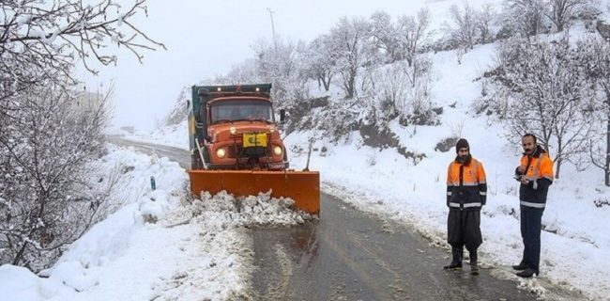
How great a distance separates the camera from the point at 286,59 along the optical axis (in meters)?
34.8

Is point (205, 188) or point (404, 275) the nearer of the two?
point (404, 275)

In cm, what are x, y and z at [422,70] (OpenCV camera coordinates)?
(604, -411, 2411)

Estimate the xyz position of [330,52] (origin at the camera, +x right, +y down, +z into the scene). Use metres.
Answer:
(1.58, -6.01, 28.84)

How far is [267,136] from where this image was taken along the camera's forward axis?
10.5 meters

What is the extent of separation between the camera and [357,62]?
26.2m

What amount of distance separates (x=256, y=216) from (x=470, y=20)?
2188 cm

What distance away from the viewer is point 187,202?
360 inches

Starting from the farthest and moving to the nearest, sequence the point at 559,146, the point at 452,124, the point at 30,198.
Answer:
1. the point at 452,124
2. the point at 559,146
3. the point at 30,198

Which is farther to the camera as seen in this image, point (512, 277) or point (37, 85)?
point (512, 277)

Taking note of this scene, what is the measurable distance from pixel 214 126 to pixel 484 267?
708 cm

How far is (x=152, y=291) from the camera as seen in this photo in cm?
512

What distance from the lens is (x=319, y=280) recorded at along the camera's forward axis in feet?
18.9

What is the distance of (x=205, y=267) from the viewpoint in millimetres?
5922

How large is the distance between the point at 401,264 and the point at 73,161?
23.8 feet

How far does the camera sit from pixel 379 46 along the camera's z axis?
93.6ft

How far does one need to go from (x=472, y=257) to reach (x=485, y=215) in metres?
3.36

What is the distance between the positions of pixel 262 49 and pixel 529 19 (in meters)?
21.1

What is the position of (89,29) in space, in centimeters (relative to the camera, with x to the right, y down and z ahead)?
(-145, -81, 316)

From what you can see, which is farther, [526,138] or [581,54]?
[581,54]

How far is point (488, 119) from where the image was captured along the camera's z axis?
1761 centimetres

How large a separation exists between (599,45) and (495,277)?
34.9 ft

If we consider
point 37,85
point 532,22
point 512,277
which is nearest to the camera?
point 37,85
